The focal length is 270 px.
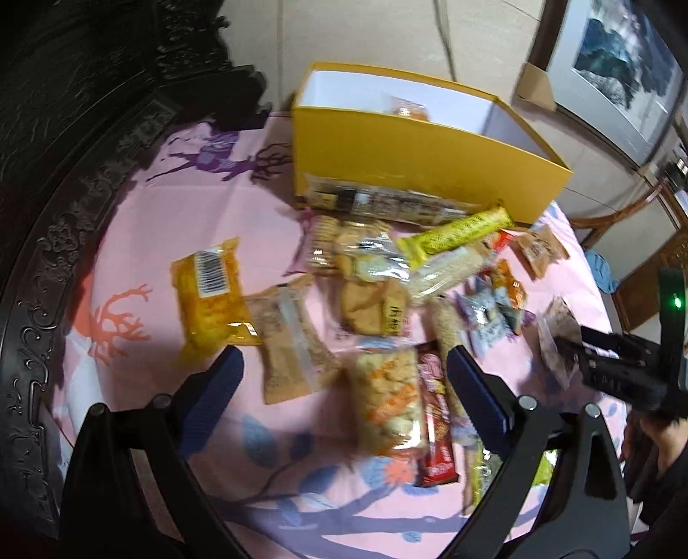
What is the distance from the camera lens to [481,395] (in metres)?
0.077

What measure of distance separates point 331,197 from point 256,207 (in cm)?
11.0

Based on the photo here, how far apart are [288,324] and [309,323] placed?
0.052 ft

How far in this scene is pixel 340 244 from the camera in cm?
23.6

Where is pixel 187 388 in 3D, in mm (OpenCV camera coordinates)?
(-54, 40, 74)

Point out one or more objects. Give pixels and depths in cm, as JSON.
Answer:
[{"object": "yellow-green bar", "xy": [455, 232], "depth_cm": 25.1}, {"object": "open yellow box", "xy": [409, 158], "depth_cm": 22.7}, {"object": "barcode label", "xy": [211, 272], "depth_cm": 19.8}, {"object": "dark-labelled pack", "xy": [387, 201], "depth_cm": 23.6}, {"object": "long pale crisp bar", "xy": [447, 267], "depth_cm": 23.2}, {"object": "tan packet", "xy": [288, 344], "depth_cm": 18.3}]

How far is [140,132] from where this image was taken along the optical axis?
0.835 ft

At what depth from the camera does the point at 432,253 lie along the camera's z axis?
0.839ft

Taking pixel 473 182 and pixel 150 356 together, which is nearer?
pixel 150 356

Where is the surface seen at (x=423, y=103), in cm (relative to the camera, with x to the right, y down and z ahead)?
(13.5, -28.8, 36.5)

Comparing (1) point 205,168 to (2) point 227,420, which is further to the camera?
(1) point 205,168

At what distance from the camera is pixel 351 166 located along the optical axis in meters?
0.237

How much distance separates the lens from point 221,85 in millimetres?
312

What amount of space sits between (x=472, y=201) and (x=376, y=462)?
278 mm

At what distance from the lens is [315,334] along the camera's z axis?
19.3 centimetres

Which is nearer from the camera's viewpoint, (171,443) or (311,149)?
(171,443)

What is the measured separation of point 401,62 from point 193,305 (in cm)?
49.9

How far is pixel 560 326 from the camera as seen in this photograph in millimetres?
206
